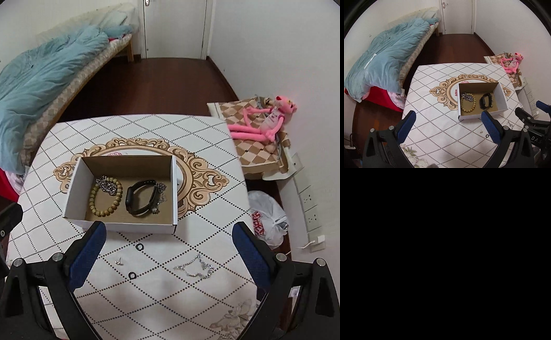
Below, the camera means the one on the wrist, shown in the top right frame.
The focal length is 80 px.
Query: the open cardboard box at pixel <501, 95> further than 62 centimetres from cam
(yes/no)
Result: No.
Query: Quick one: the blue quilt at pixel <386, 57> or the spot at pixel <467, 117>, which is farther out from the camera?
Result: It would be the blue quilt at pixel <386, 57>.
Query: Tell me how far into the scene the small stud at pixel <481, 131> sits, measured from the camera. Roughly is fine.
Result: Close to 24 centimetres.
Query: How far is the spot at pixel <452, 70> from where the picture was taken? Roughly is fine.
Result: That's 43 centimetres.
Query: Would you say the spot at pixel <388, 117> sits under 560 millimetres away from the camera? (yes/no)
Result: No.
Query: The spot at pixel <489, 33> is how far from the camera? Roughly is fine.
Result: Maybe 108 centimetres.
